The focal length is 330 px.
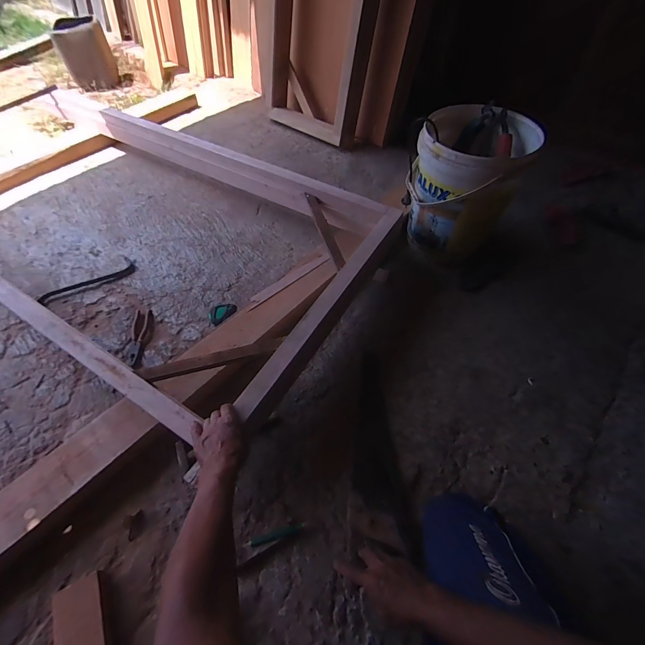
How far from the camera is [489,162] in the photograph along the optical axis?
77.1cm

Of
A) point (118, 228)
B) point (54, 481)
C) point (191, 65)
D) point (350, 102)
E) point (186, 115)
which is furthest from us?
point (191, 65)

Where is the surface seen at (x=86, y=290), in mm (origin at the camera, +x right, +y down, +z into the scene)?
(-756, -101, 1051)

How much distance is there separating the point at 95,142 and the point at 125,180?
30.2 cm

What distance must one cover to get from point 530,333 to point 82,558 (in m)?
1.167

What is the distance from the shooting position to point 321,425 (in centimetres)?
80.7

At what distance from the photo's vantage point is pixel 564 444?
75.8cm

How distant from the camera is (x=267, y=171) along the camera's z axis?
3.600ft

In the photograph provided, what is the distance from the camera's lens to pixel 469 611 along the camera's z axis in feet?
1.482

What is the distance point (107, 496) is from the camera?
72.5cm

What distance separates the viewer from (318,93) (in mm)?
1610

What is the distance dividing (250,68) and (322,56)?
0.563 m

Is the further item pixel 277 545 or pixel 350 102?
pixel 350 102

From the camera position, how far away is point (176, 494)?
72.4cm

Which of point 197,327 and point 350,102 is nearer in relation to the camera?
point 197,327

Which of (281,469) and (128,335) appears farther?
(128,335)

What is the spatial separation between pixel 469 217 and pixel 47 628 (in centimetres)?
130.2

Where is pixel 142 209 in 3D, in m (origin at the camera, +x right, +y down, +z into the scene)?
(-0.701, -0.438, 1.274)

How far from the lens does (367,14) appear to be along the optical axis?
1.210 meters

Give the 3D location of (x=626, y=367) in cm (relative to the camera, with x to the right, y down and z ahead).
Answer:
(82.5, 12.3, 89.0)

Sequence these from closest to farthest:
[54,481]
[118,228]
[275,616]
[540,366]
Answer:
[275,616] < [54,481] < [540,366] < [118,228]

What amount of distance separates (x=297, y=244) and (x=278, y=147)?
2.215 feet

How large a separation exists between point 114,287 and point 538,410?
1272 millimetres
